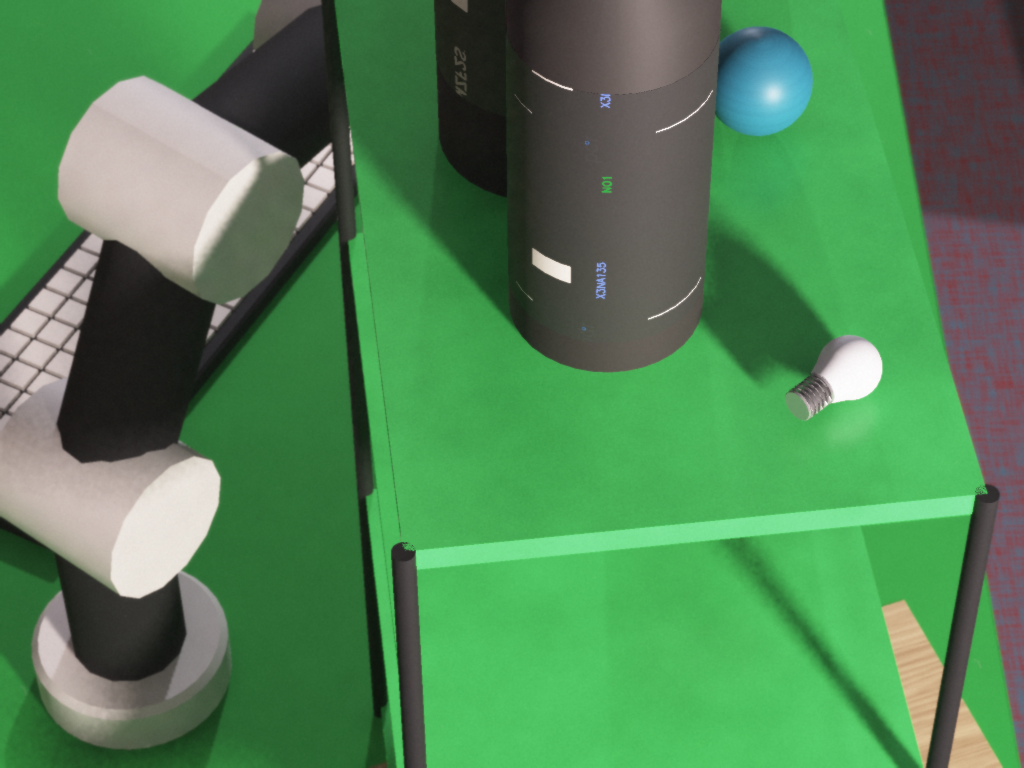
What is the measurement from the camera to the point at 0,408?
5.494 ft

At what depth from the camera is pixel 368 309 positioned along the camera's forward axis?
1.242 metres

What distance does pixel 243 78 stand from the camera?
141.4 cm

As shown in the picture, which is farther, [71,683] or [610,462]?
[71,683]

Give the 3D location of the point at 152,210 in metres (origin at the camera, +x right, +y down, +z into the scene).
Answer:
(-0.169, -0.081, 1.338)

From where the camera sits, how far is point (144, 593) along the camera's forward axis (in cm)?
144.1

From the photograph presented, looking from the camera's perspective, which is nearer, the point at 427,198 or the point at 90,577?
the point at 427,198

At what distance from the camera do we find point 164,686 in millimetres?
1517

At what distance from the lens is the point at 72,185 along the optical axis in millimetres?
1363

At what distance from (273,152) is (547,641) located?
1.091 ft

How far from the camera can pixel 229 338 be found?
1.715m

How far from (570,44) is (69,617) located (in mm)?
717

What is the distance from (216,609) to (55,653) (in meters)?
0.090

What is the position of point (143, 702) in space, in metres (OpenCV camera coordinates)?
(-0.195, 0.169, 1.510)

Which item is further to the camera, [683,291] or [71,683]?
[71,683]

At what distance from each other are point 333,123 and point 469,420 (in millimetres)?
291

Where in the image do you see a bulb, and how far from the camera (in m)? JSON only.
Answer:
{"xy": [837, 376], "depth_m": 0.950}

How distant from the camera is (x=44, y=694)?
5.024 ft
